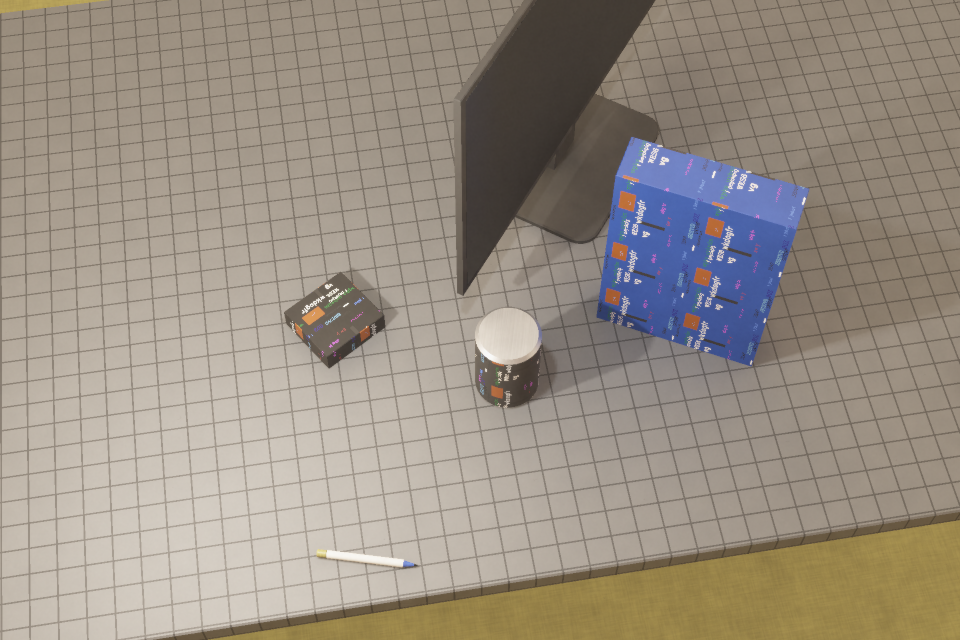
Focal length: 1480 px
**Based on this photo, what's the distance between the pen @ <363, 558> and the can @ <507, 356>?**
about 27cm

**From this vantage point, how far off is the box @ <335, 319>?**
about 172cm

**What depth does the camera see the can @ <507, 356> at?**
about 161cm

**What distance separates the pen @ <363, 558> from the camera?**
about 159cm

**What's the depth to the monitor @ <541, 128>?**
about 169cm

